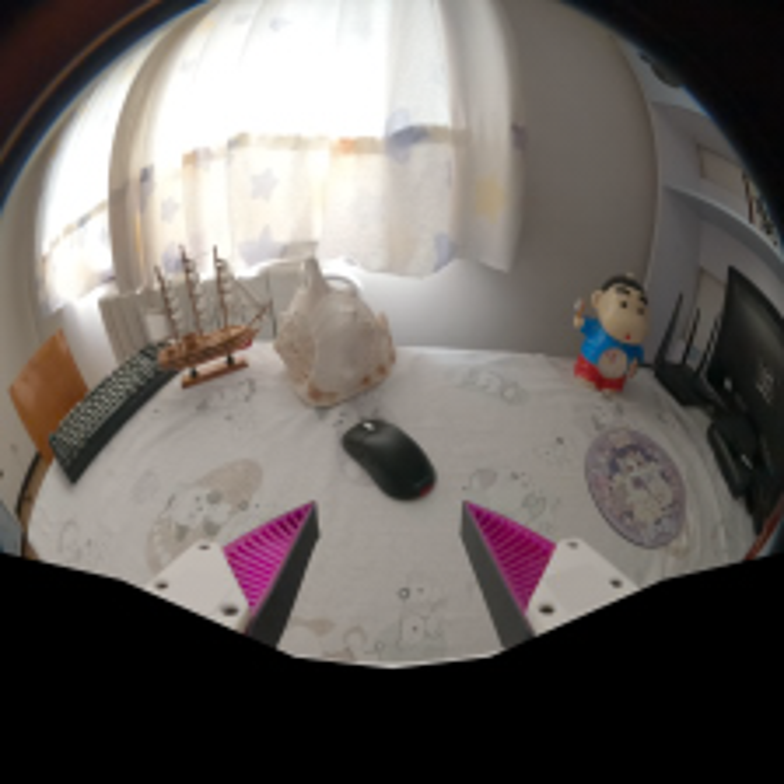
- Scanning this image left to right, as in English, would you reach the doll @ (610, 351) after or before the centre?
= after
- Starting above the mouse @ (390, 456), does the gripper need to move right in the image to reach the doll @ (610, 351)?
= yes
